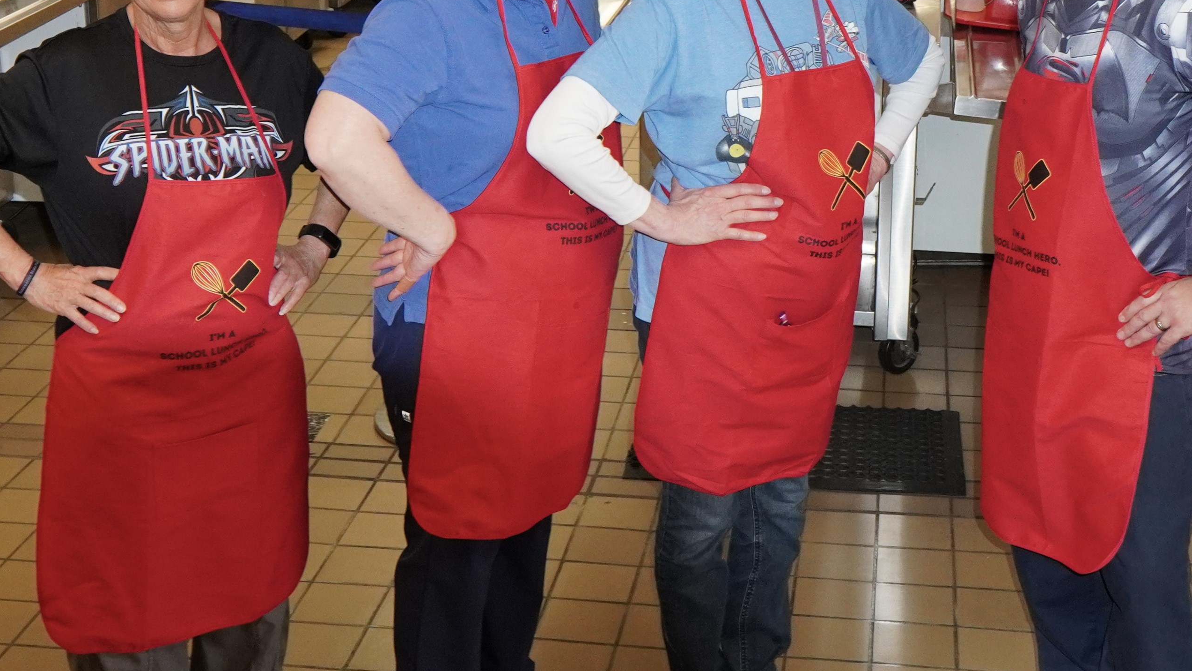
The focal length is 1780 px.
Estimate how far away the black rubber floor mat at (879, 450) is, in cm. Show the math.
Edges: (809, 475), (967, 482)
Physical size ≈ 35.7 cm
Size in pixels = √((967 − 809)² + (482 − 475)²) = 158 px
Distance from the camera = focal length × physical size ÷ size in pixels = 1780 × 35.7 ÷ 158 = 402.2 cm
